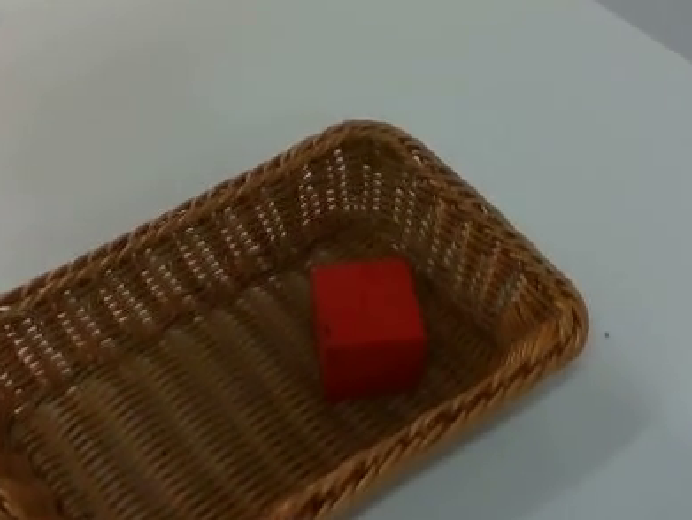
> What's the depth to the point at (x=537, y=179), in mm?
683 millimeters.
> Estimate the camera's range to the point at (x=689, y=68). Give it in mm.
Around 756 millimeters.
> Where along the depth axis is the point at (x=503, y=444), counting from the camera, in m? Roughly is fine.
It's 0.56 meters away.
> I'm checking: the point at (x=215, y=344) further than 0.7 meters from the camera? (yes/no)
no
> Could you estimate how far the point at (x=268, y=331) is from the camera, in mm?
Roughly 588 millimeters.
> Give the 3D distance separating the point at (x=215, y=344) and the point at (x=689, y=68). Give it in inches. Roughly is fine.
Roughly 16 inches in a straight line.
